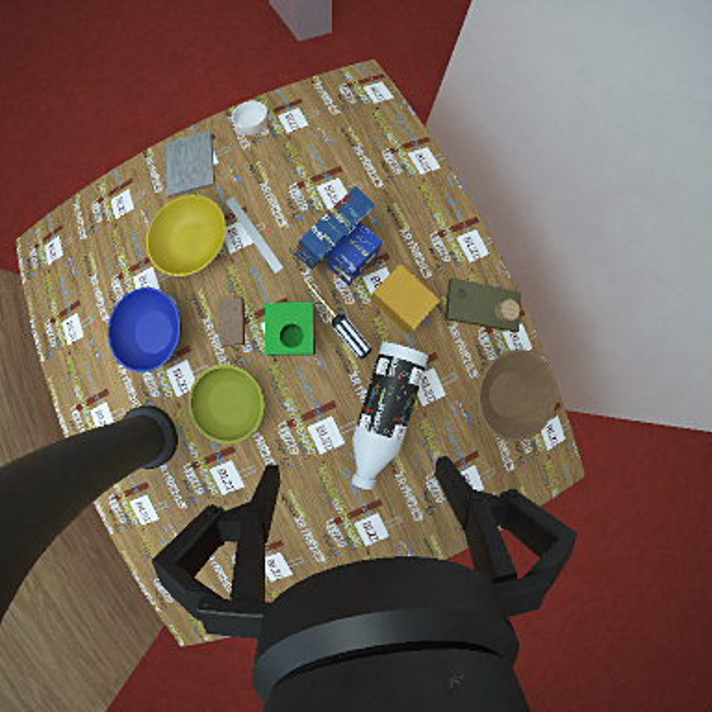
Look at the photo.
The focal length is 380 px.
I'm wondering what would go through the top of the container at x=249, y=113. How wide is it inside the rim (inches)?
2
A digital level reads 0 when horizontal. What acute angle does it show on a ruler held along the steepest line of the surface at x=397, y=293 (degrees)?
0
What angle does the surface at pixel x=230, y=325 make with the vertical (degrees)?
90
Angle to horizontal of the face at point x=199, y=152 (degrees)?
0
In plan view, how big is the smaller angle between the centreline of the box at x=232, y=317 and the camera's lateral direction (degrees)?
87
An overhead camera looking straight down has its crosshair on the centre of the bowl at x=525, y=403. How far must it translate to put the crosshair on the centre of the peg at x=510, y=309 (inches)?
5
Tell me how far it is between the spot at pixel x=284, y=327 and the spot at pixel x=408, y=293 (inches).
6
